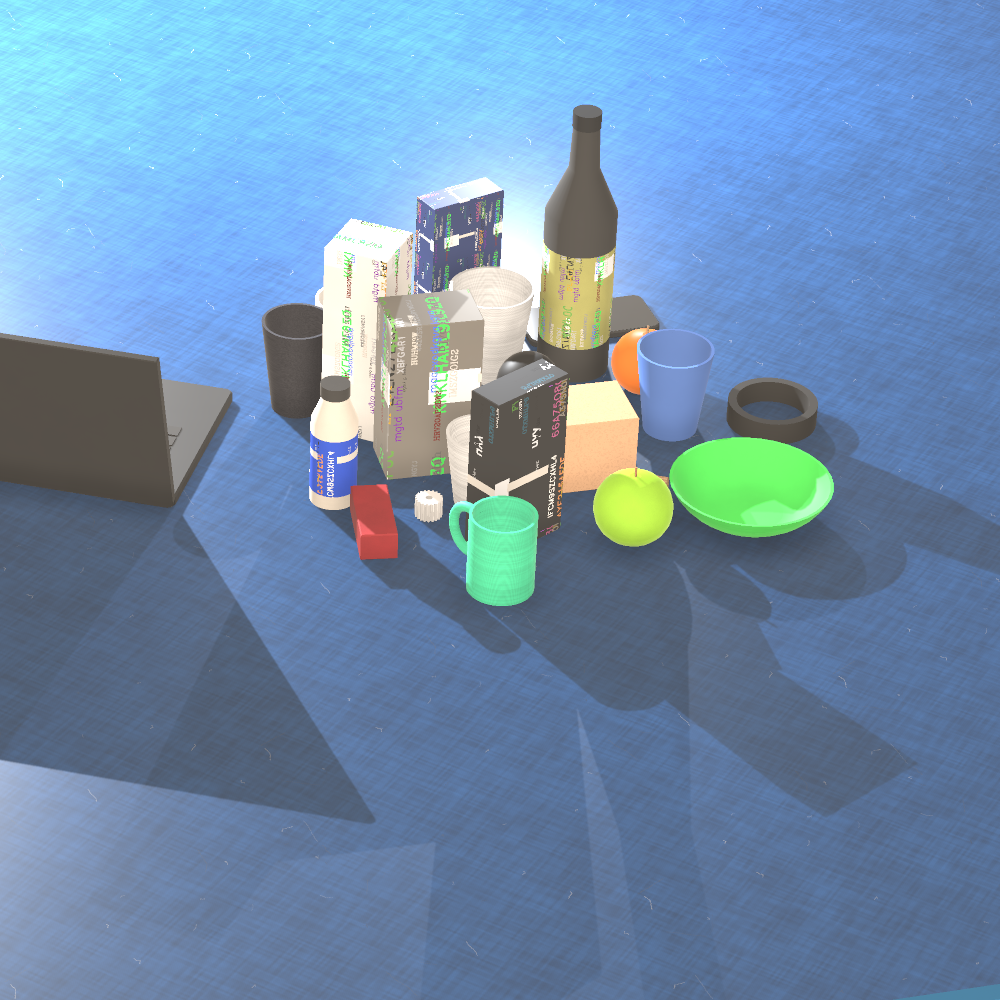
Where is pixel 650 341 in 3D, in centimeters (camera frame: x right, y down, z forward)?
(15.5, -16.3, 395.2)

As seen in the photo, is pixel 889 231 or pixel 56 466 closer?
pixel 56 466

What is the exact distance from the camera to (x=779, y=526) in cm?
376.1

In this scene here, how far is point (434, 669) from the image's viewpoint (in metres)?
3.598

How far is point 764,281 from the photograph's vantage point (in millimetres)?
4243

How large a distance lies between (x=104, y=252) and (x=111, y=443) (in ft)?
1.733

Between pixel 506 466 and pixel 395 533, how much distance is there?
130 millimetres

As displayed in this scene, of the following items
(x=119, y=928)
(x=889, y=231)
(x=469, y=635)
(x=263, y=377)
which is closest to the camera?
(x=119, y=928)

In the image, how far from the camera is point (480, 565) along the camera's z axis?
3.674 m

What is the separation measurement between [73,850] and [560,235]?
0.945 m

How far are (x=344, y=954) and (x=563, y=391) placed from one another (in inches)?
27.80

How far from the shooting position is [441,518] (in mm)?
3815

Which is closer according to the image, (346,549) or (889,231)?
(346,549)

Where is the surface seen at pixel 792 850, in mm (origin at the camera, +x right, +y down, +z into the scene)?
(259, 310, 3391)

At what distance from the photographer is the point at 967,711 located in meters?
3.579

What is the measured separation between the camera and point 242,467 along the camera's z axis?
12.723ft

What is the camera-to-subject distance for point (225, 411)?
395.8 cm

